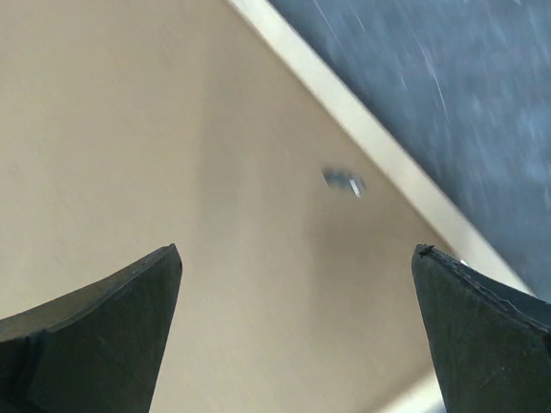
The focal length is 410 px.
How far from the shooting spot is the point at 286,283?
0.245 m

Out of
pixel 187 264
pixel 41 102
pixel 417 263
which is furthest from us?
pixel 41 102

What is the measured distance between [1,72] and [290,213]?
8.81 inches

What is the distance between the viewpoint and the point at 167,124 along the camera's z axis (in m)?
0.263

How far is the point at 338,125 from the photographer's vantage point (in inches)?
9.27

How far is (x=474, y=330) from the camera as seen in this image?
3.78 inches

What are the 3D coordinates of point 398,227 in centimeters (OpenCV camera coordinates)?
(7.0, 1.2, 22.8)

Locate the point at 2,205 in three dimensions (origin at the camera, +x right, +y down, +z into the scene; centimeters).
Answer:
(-18.8, -0.1, 29.4)

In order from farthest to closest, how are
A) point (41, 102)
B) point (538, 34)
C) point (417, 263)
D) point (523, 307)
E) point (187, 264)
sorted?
point (41, 102), point (187, 264), point (538, 34), point (417, 263), point (523, 307)

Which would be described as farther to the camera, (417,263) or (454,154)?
(454,154)

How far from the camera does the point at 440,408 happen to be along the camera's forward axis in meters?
0.222

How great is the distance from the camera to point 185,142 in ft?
0.853

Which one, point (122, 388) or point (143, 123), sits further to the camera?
point (143, 123)

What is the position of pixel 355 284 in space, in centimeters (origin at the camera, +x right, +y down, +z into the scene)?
(4.7, 4.5, 23.5)

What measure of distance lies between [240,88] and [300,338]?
6.06 inches

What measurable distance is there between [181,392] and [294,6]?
0.810ft

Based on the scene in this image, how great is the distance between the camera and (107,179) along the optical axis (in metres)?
0.275

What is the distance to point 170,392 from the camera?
0.266 metres

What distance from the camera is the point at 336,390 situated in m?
0.239

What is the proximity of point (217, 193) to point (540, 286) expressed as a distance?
0.189 metres

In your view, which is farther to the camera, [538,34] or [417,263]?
[538,34]

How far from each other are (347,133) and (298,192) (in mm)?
44

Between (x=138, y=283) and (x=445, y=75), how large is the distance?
192 mm
